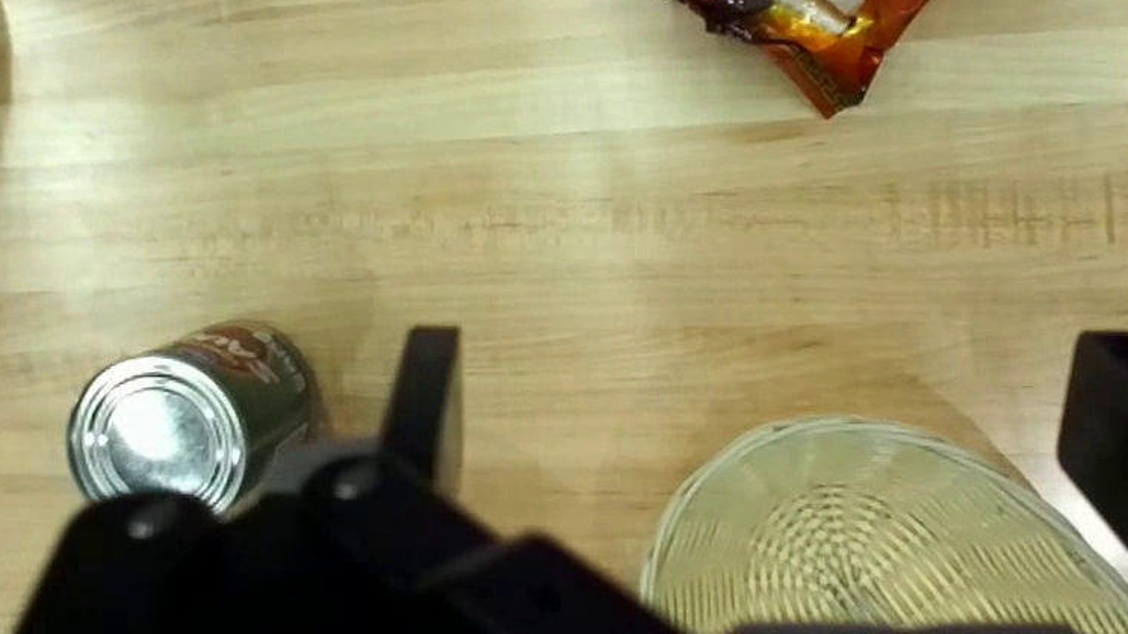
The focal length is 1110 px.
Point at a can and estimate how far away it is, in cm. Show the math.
Location: (189, 415)
Endpoints: (75, 474), (314, 380)
Apparent size = √((314 - 75)² + (474 - 380)²) = 257 px
Physical size ≈ 9.4 cm
Depth = focal length · physical size / apparent size = 1110 · 9.4 / 257 = 40.6 cm
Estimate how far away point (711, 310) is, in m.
0.436
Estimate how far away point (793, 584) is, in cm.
42.2
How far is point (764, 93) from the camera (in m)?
0.425
